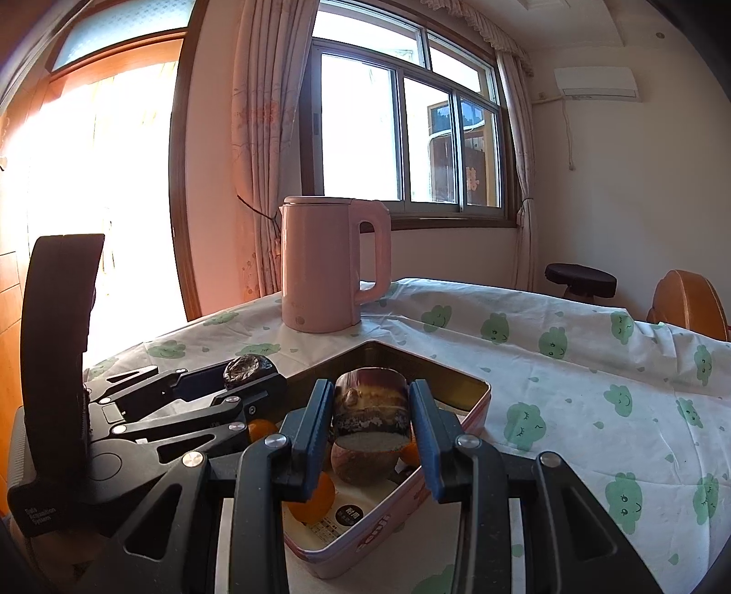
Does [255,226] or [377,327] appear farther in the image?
[255,226]

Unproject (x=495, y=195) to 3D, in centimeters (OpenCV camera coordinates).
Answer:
(104.6, -98.5, 199.3)

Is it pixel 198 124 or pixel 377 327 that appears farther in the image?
pixel 198 124

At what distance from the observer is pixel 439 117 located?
59.10 inches

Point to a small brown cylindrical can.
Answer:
(370, 409)

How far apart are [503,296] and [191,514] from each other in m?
0.46

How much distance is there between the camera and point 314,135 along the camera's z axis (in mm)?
1024

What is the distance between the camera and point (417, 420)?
97 millimetres

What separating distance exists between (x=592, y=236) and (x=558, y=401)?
93.15 inches

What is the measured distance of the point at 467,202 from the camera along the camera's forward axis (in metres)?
1.76

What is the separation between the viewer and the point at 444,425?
8.6 centimetres

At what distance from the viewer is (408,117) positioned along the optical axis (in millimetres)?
1369

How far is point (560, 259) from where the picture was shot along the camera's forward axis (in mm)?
2024

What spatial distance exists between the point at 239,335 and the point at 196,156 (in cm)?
84.3

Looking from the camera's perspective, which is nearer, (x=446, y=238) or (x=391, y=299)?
(x=391, y=299)

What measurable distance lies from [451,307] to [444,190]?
1546 millimetres

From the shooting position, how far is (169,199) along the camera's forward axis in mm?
791

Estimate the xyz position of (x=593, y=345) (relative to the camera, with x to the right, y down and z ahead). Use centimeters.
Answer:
(31.5, 4.3, 29.9)
